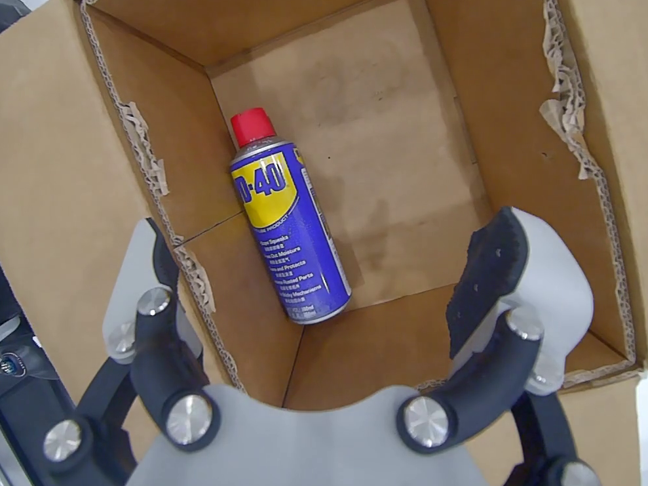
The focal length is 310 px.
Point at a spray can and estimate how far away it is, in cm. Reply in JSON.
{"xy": [289, 223], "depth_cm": 26.1}
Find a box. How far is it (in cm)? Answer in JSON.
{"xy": [491, 67], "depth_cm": 20.9}
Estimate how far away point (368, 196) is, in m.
0.312
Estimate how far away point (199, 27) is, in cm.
23.4
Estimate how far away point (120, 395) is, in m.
0.076
